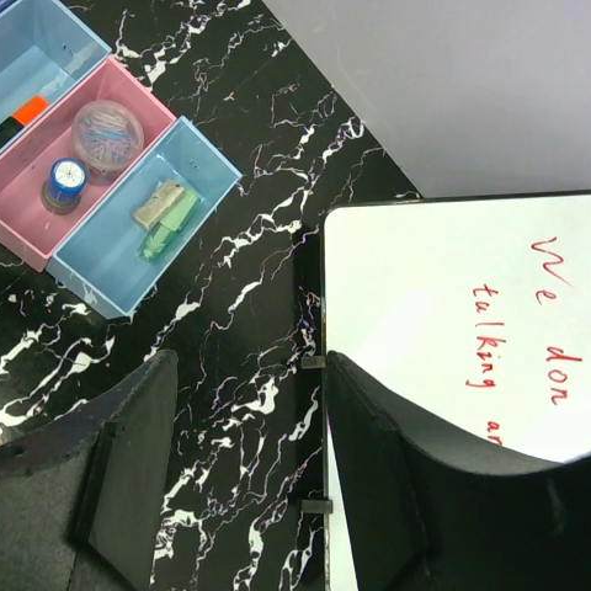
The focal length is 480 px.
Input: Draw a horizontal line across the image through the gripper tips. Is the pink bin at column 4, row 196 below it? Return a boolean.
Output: False
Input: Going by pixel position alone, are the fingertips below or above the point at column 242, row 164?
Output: Below
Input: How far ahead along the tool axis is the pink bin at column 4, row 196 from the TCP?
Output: 10.1in
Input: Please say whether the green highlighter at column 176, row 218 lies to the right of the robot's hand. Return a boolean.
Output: False
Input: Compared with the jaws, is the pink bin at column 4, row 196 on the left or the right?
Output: Left
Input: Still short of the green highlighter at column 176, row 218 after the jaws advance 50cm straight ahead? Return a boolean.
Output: False
